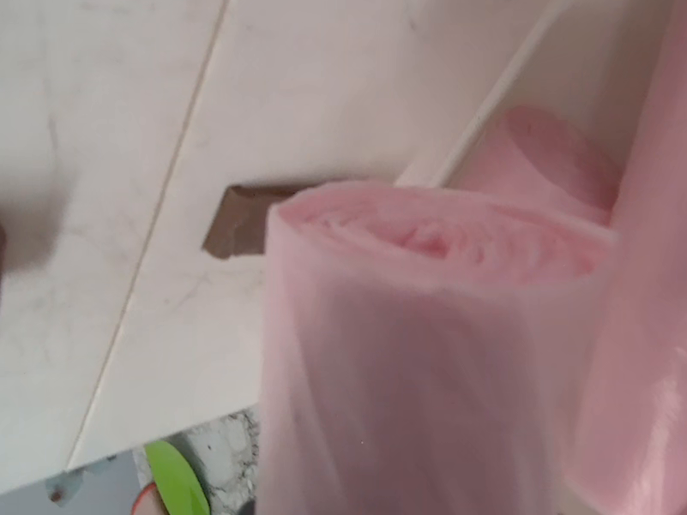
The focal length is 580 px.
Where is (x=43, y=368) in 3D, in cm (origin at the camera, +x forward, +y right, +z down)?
(14.3, -7.0, 2.4)

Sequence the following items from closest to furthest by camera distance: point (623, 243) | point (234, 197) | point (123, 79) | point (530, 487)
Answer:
1. point (530, 487)
2. point (123, 79)
3. point (234, 197)
4. point (623, 243)

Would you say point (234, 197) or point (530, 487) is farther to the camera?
point (234, 197)

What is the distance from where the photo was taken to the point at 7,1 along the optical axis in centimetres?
7.4

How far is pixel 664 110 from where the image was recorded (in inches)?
5.21

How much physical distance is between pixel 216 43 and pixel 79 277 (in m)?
0.057

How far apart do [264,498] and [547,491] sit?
0.037 meters

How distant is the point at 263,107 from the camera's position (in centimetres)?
11.0

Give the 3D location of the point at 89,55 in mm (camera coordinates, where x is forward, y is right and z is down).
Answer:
(85, -37, -28)

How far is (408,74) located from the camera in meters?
0.124

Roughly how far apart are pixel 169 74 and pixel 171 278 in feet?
0.186

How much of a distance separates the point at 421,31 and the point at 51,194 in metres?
0.076

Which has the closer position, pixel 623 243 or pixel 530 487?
pixel 530 487

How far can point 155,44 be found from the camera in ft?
0.292

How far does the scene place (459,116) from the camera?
0.482 feet

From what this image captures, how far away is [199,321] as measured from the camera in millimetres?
163

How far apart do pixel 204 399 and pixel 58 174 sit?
12.2 centimetres

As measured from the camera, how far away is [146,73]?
9.2 cm

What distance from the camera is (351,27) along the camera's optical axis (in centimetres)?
10.5

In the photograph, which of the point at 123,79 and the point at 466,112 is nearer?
the point at 123,79

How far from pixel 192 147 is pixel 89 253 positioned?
30 millimetres

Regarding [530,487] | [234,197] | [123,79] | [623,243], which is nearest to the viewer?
[530,487]

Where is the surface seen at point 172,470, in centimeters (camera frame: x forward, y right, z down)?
(52.3, -14.4, 16.8)
